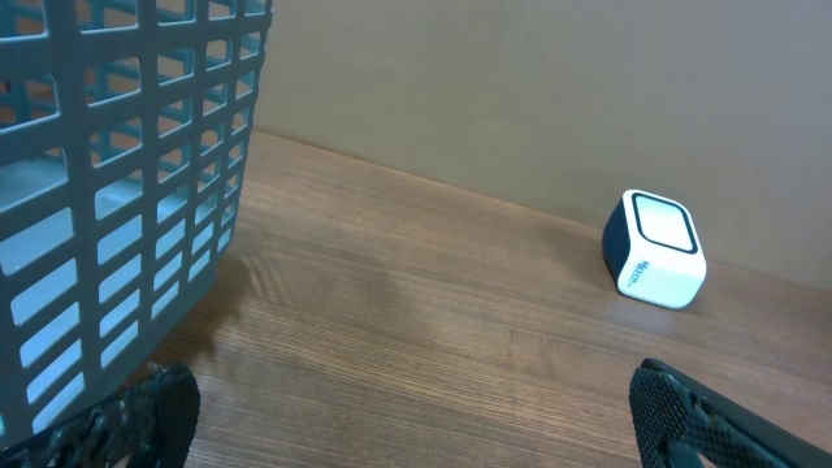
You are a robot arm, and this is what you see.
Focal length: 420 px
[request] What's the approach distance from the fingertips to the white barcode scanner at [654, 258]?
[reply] 32.8 centimetres
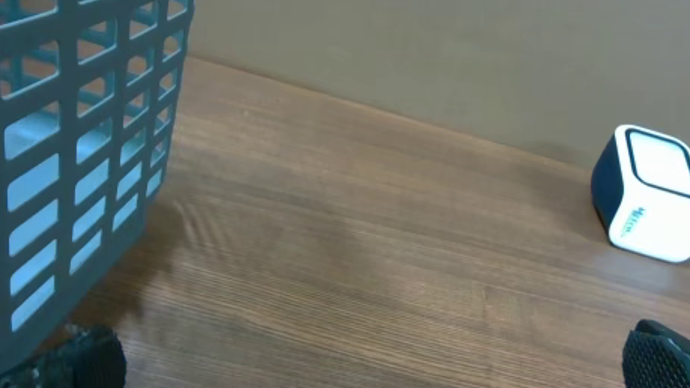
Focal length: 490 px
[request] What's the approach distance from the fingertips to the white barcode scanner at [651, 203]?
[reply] 32.8 centimetres
